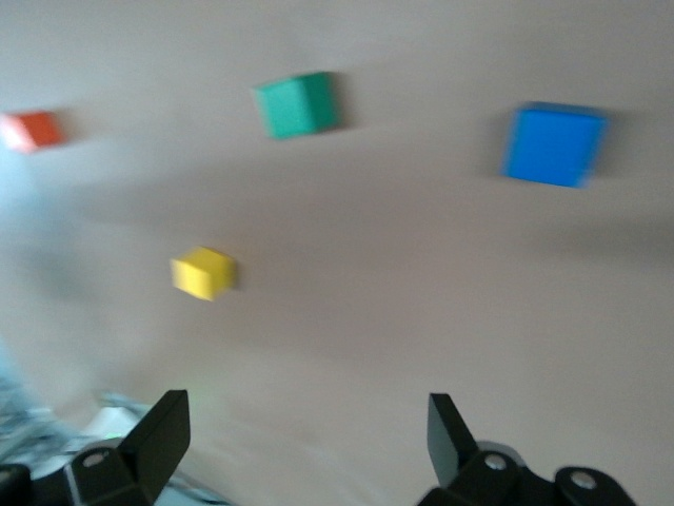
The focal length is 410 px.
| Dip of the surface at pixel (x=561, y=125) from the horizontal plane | 5° |
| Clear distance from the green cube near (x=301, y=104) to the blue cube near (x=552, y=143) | 16.1 cm |
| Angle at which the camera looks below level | 50° |
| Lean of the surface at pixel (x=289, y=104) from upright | 87° |
